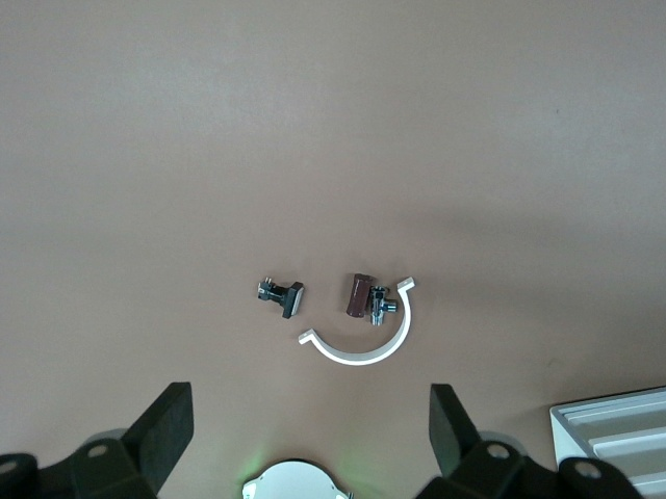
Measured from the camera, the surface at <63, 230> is 61 cm away.
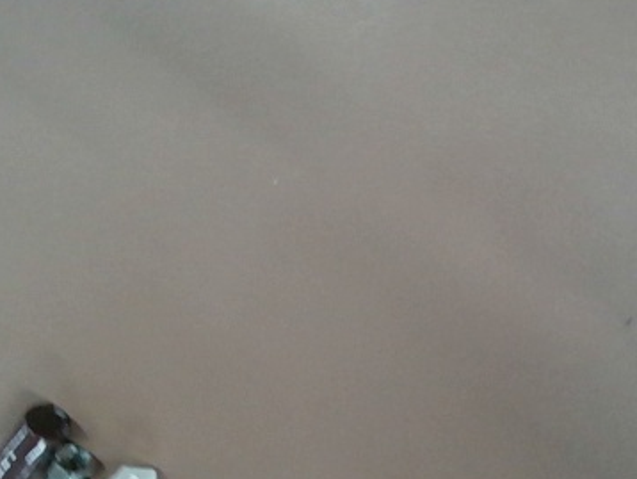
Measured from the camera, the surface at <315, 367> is 40 cm away.
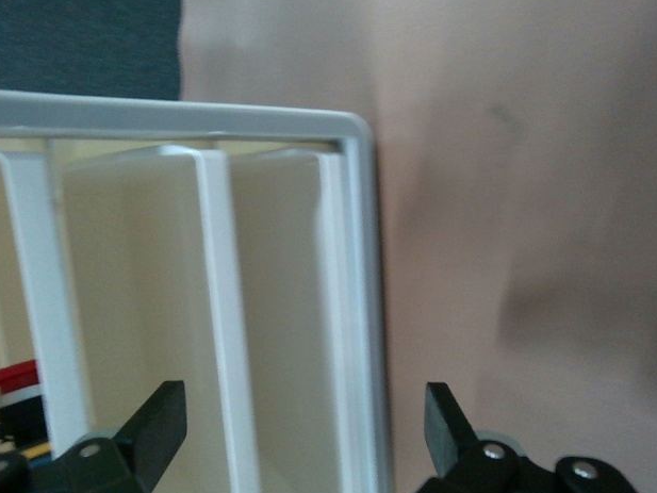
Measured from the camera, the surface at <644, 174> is 12 cm away.
